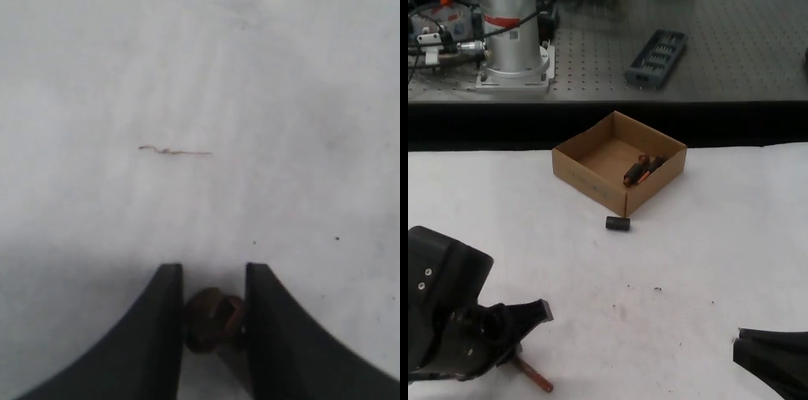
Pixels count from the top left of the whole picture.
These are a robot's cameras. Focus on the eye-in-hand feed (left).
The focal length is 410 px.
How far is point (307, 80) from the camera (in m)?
0.137
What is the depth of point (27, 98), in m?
0.107
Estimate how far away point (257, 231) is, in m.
0.131
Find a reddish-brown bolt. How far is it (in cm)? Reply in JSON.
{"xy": [211, 318], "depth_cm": 11.4}
